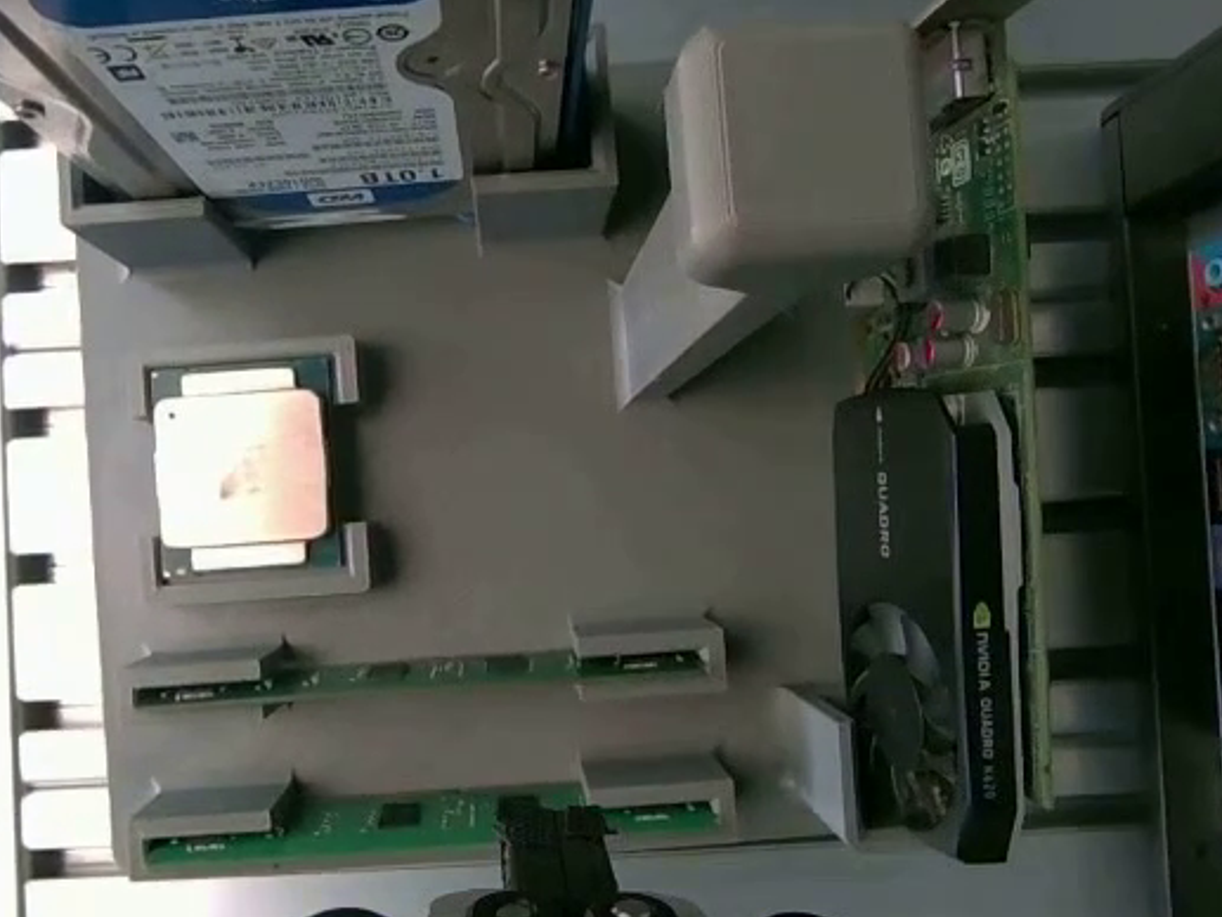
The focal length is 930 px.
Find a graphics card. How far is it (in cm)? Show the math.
Pixel: (927, 490)
Opposite edges: (926, 390), (931, 842)
Apparent span = sqrt((931 - 926)^2 + (842 - 390)^2) = 452 px
Physical span: about 9.0 cm
Distance from the camera = focal length * physical span / apparent span = 930 * 9.0 / 452 = 18.5 cm
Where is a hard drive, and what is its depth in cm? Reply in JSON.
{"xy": [303, 64], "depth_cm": 15.6}
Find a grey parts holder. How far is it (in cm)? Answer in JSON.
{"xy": [802, 176], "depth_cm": 10.7}
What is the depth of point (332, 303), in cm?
24.6
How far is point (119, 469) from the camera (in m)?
0.246
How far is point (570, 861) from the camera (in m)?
0.134
